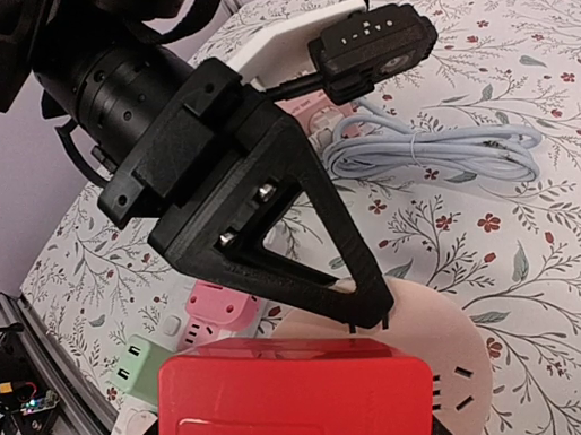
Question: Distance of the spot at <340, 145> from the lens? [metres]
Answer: 0.312 metres

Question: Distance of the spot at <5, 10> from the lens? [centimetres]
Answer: 12.6 centimetres

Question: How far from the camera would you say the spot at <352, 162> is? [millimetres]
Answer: 321 millimetres

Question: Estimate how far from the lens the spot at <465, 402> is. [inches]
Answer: 5.2 inches

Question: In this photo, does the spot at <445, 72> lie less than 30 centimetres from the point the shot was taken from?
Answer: No

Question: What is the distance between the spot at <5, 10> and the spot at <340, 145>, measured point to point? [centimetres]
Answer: 25.6 centimetres

